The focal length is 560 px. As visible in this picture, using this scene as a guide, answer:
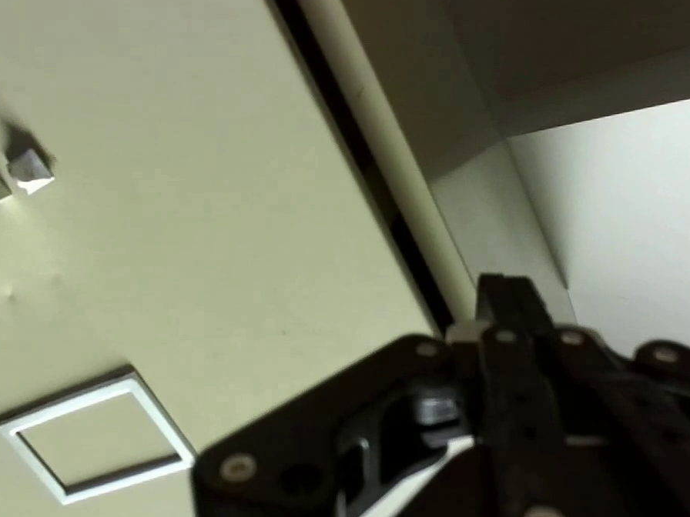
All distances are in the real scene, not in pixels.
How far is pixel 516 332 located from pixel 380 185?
0.359 ft

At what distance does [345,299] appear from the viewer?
0.222 m

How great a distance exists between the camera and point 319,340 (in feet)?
0.764

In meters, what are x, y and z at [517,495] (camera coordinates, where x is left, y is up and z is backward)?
(-0.022, -0.031, -0.071)

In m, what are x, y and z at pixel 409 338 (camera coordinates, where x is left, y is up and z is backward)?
(-0.014, -0.017, -0.121)

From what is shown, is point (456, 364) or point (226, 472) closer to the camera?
point (226, 472)

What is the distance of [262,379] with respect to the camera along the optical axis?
0.819 feet

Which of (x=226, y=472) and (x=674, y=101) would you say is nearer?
(x=226, y=472)

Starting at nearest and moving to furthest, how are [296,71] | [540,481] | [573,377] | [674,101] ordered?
[540,481] < [573,377] < [296,71] < [674,101]

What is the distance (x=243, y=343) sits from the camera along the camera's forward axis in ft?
0.804

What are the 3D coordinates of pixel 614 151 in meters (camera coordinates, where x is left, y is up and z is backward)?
(-0.345, 0.137, -0.700)

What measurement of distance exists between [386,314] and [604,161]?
0.610 m

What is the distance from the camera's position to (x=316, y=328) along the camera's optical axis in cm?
23.1

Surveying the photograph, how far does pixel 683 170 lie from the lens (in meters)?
0.642

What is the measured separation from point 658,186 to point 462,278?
1.867 feet

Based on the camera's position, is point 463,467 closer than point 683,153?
Yes

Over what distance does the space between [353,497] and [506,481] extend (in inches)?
1.38

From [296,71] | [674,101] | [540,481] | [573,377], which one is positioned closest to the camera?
[540,481]

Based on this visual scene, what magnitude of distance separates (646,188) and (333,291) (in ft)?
2.017

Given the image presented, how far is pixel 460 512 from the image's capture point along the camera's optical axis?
0.079 meters

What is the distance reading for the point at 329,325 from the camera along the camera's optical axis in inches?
9.02

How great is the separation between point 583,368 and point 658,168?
66.1 cm

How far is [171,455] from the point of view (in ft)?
0.935
